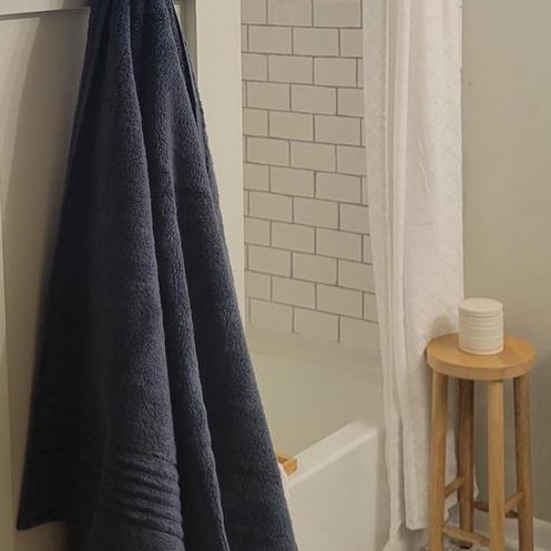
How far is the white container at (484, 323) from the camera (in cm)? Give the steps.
Edges: (482, 297), (482, 356)
Real size ≈ 13.9 cm
Size in the image = 356 - 297 = 59 px
Focal length ≈ 1280 px
Distance from the camera = focal length * real size / size in the image = 1280 * 13.9 / 59 = 301.6 cm
